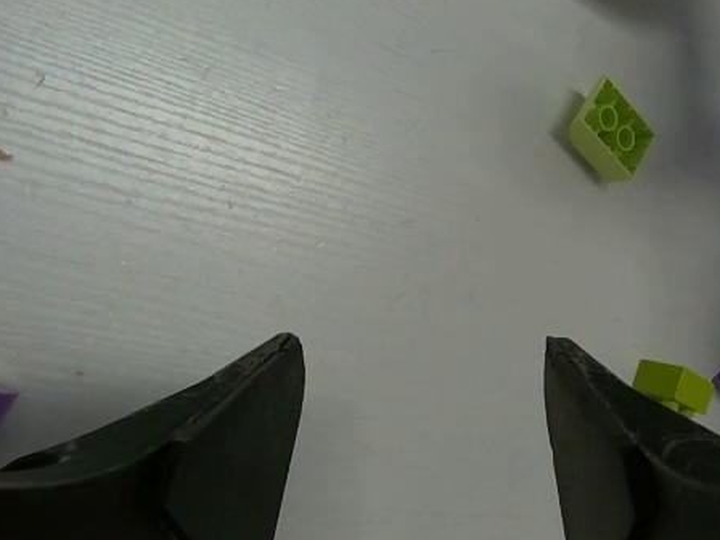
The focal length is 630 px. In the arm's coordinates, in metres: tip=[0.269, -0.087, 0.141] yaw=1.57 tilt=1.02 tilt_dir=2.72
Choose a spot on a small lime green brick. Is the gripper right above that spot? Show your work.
Small lime green brick: at (611, 135)
Where the gripper would land: (255, 320)
Error right in the picture ≈ 0.179 m
Error up in the picture ≈ 0.094 m
Picture right, in the arm's axes = (cos(yaw), sin(yaw)) = (cos(1.57), sin(1.57)) = (0.001, 1.000)
Picture up, in the arm's axes = (-sin(yaw), cos(yaw)) = (-1.000, 0.001)
Move = error right × picture right + error up × picture up = 0.179 × (0.001, 1.000) + 0.094 × (-1.000, 0.001) = (-0.094, 0.179) m
Target = tip + move = (0.269, -0.087) + (-0.094, 0.179) = (0.175, 0.092) m
Distance to move = √((-0.094)² + 0.179²) = 0.202 m
Lined up (within 0.02 m)? 0.202 ≥ 0.02, so no
